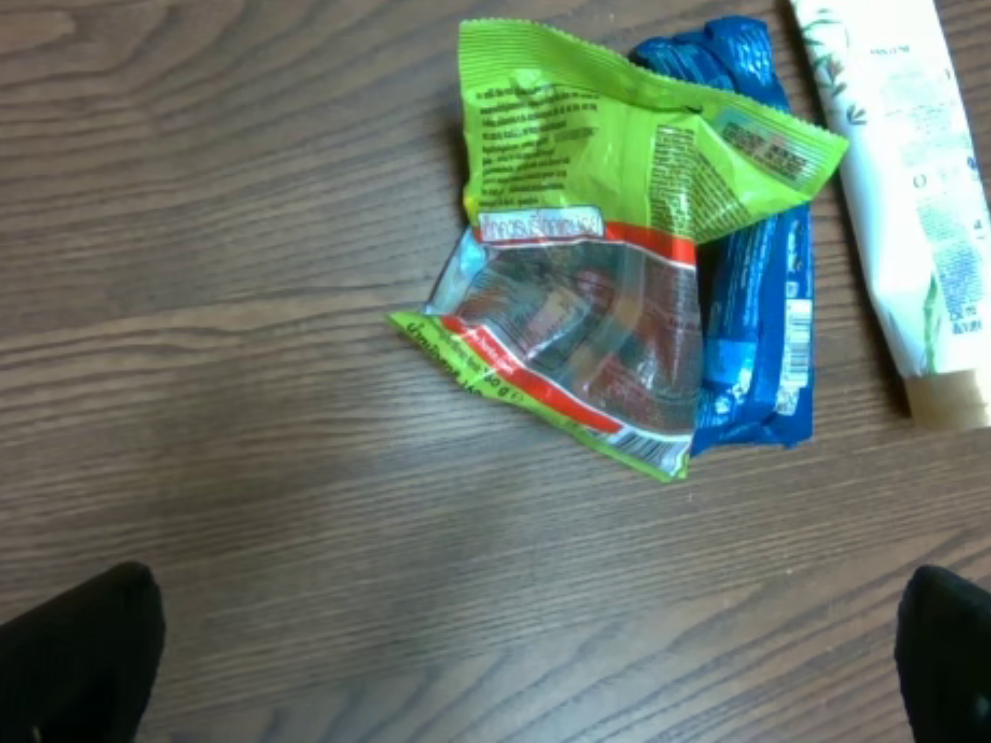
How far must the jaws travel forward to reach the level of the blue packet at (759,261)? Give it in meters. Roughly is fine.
About 0.19 m, forward only.
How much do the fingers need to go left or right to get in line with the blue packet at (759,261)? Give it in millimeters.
95 mm to the right to line up with the blue packet at (759,261).
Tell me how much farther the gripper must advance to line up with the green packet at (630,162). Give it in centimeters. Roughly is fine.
Approx. 18 cm.
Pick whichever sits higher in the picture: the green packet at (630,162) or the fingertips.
The green packet at (630,162) is higher in the picture.
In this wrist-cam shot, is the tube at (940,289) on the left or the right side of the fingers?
I'd say right.
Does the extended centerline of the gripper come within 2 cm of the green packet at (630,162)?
nope
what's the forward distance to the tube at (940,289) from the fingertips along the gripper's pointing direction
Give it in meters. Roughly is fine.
About 0.21 m.
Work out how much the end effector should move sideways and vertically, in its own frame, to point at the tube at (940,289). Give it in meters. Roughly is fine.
The sideways and vertical offset from the gripper's axis to the tube at (940,289) is 0.18 m to the right and 0.03 m down.
